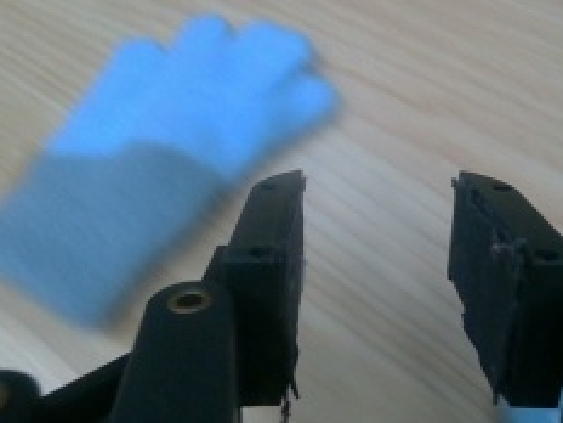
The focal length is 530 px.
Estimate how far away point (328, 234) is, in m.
0.173
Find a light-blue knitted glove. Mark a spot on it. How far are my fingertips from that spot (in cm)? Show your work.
Where the fingertips would meet: pixel (368, 234), depth: about 11.2 cm
Light-blue knitted glove: pixel (190, 110), depth: about 18.9 cm
Forward = object depth - fingertip depth = 18.9 - 11.2 = 7.7 cm
Right of the fingertips: about -5.7 cm
Down from the fingertips: about -3.9 cm
Distance = sqrt(forward^2 + right^2 + down^2) = sqrt(7.7^2 + (-5.7)^2 + (-3.9)^2) = 10.3 cm
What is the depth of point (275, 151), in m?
0.189
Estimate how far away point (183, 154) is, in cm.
17.9
